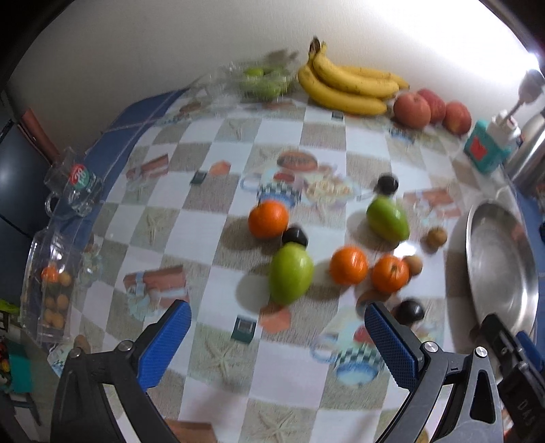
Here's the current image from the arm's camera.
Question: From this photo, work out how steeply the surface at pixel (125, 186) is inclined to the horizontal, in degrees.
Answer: About 0 degrees

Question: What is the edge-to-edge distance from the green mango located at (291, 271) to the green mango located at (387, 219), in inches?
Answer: About 3.1 inches

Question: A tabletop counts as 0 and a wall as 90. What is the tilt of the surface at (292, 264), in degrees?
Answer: About 5 degrees

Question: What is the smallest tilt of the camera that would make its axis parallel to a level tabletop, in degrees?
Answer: About 61 degrees

